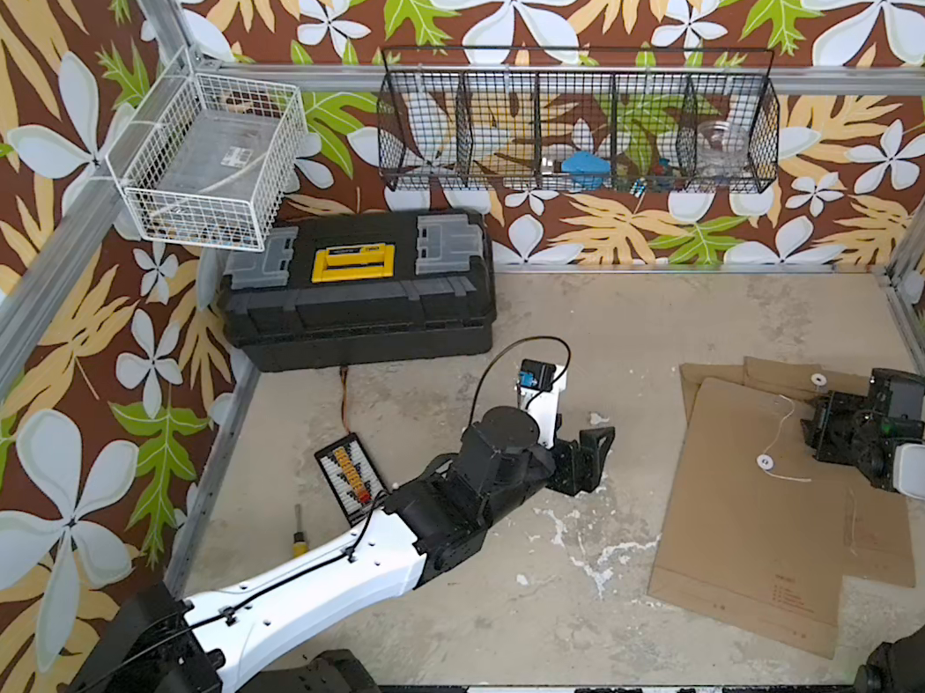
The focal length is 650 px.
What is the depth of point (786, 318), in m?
1.159
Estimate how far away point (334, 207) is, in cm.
115.7
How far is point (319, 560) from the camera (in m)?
0.506
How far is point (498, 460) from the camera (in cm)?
58.4
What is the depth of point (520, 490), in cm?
65.6
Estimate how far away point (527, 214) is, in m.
1.184
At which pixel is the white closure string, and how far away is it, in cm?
(765, 461), 96.5 cm
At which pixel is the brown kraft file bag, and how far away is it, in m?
(754, 534), 0.914 m
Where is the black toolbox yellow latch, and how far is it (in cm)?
(351, 287), 97.7 cm
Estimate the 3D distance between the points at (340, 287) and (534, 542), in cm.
47.3
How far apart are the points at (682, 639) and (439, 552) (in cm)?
42.1
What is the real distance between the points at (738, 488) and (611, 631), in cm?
27.6
